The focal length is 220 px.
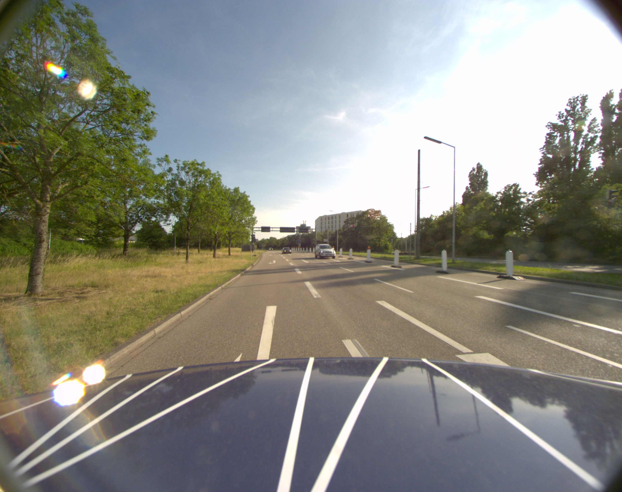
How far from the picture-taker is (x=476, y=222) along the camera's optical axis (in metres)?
36.4

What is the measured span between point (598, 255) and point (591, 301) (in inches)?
1001

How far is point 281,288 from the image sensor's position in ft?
28.9

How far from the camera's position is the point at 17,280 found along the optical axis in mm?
8208

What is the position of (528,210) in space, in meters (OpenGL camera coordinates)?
(31.48, 5.47, -31.81)

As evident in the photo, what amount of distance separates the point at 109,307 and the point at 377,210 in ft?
225

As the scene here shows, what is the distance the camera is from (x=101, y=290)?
872cm

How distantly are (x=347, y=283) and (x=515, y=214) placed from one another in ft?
127

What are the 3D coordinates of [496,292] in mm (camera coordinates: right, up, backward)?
(6414, -1526, -7612)

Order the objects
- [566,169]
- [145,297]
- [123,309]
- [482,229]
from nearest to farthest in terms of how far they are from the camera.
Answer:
[123,309] → [145,297] → [482,229] → [566,169]

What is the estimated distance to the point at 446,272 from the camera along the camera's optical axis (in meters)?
11.5

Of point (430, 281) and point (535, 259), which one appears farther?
point (535, 259)

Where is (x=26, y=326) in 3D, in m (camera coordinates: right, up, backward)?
(-5.85, -1.60, -4.47)

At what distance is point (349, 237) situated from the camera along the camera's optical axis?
2850 inches

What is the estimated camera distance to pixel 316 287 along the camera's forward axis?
28.9 ft

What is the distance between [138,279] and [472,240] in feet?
153

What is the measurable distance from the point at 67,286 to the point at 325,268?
13.2 metres

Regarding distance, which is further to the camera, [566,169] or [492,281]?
[566,169]

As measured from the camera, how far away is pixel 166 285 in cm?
931

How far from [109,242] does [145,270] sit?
2937cm

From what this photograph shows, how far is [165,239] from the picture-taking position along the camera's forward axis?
49362 mm

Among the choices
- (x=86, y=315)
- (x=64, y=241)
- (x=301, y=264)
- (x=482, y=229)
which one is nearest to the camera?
(x=86, y=315)

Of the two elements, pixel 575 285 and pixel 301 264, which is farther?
pixel 301 264
